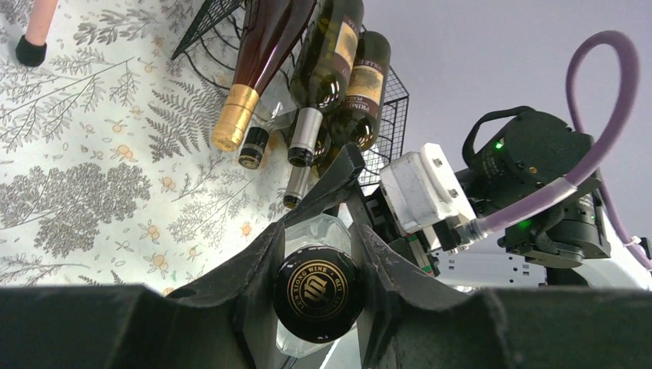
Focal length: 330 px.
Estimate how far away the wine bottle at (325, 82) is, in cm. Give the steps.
Physical size ~ 6.8 cm
Endpoints: (294, 73), (346, 88)
Apparent size = sqrt((346 - 294)**2 + (88 - 73)**2) = 54 px
Depth = focal length * physical size / apparent size = 330 * 6.8 / 54 = 41.6 cm
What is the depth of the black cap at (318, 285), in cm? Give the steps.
Physical size ~ 3.1 cm
Endpoints: (318, 246), (318, 343)
Apparent size = 343 - 246 = 97 px
Depth = focal length * physical size / apparent size = 330 * 3.1 / 97 = 10.5 cm
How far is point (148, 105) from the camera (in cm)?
39.7
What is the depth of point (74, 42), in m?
0.344
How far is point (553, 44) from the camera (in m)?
0.602
